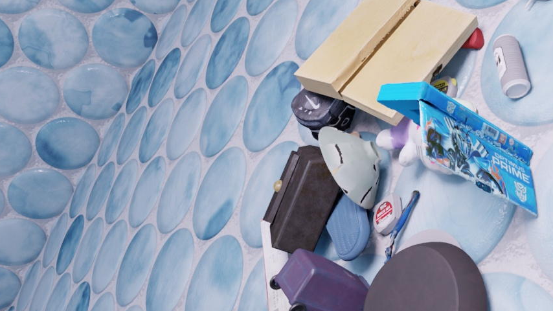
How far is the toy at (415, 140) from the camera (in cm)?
101.4
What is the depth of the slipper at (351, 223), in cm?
110.3
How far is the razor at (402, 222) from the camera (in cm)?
102.1
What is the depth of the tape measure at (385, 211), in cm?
106.3
